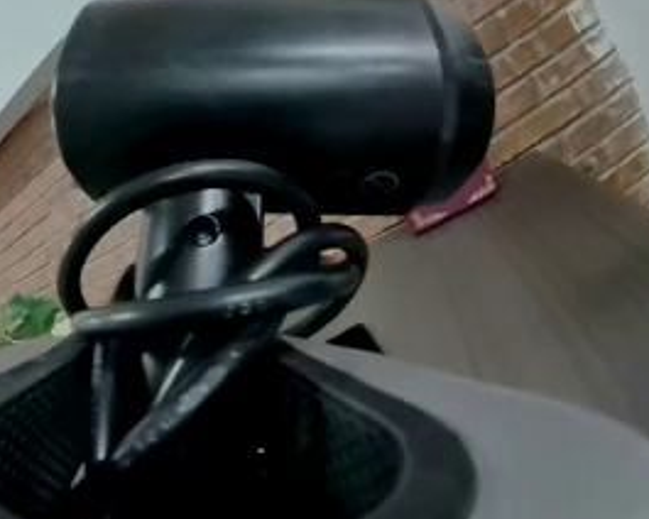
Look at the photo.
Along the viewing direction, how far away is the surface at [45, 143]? 72.7 cm
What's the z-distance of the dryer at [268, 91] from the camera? 9.1 cm
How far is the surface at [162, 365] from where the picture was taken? 9.7 cm
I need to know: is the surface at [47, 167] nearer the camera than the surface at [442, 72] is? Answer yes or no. no
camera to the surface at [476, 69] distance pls 10.6 cm
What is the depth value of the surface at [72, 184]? 77.5 cm
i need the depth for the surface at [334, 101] 9.7 cm
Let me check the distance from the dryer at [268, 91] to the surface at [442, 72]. 5.0 cm
